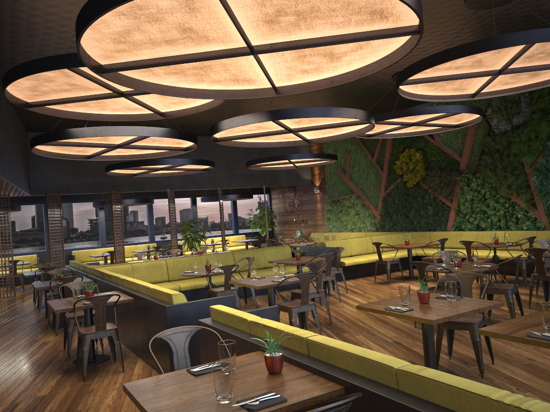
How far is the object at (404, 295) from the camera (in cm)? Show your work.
Edge pixels: (404, 284), (405, 306)
Actual size ~ 19.3 cm
Size in the image = sqrt((405 - 404)**2 + (306 - 284)**2) = 22 px
Focal length ~ 480 px
Distance = focal length * actual size / size in the image = 480 * 19.3 / 22 = 421.1 cm
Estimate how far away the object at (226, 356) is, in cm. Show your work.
Edge pixels: (232, 339), (233, 372)
Actual size ~ 19.2 cm
Size in the image = sqrt((233 - 232)**2 + (372 - 339)**2) = 33 px
Distance = focal length * actual size / size in the image = 480 * 19.2 / 33 = 279.3 cm
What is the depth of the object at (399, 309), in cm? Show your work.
Edge pixels: (385, 307), (410, 310)
Actual size ~ 22.5 cm
Size in the image = sqrt((410 - 385)**2 + (310 - 307)**2) = 25 px
Distance = focal length * actual size / size in the image = 480 * 22.5 / 25 = 432.0 cm
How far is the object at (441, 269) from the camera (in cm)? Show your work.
Edge pixels: (432, 269), (451, 271)
Actual size ~ 25.3 cm
Size in the image = sqrt((451 - 432)**2 + (271 - 269)**2) = 19 px
Distance = focal length * actual size / size in the image = 480 * 25.3 / 19 = 639.2 cm
